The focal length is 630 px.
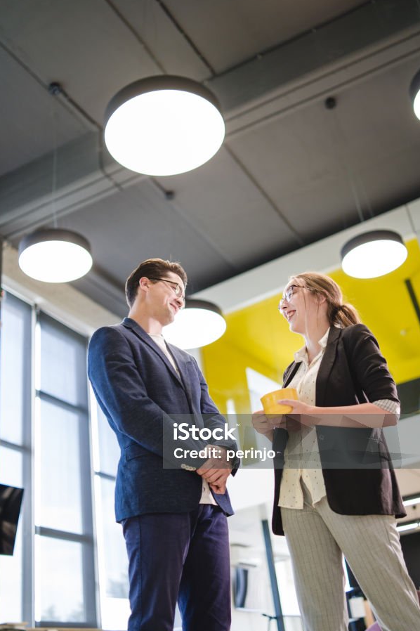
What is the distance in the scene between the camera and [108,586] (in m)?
5.62

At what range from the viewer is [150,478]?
1403 mm

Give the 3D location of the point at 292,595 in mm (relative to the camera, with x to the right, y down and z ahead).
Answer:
(1158, 3927, 8741)

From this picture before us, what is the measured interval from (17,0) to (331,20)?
205 centimetres

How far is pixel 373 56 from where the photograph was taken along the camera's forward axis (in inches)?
161

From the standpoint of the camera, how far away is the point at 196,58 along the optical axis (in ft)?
14.4

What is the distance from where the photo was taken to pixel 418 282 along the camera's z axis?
6228mm

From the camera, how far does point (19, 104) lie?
4567 mm

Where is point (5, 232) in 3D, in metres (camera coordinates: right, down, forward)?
(-1.71, -0.69, 5.23)

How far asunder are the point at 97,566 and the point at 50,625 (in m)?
0.80

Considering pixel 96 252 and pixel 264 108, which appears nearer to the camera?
pixel 264 108

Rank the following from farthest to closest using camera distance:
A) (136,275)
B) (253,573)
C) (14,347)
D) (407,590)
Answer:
1. (253,573)
2. (14,347)
3. (136,275)
4. (407,590)

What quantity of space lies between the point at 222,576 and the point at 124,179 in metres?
3.73

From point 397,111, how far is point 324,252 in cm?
148

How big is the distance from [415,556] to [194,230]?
5.72 metres

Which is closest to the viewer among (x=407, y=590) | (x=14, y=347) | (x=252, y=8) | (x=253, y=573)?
(x=407, y=590)

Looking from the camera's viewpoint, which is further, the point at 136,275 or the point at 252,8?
the point at 252,8

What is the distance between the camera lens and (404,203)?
6048 mm

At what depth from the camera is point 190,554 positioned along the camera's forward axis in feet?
4.68

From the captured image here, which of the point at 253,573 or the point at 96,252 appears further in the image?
the point at 253,573

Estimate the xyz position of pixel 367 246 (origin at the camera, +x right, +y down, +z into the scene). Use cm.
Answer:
(121, -53, 482)

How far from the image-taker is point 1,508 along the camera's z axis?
4.16m

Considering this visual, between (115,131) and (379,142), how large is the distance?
283 centimetres
